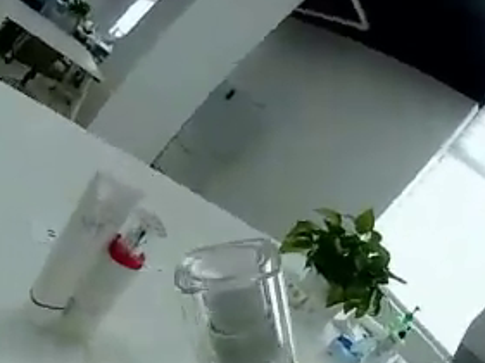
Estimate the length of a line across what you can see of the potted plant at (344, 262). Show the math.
Physical size ~ 27.5 cm
Opposite edges: (304, 286), (380, 242)
Size in the image = sqrt((380 - 304)**2 + (286 - 242)**2) = 88 px
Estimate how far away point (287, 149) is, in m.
3.097
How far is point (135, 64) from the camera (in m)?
2.357
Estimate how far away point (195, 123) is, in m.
3.519
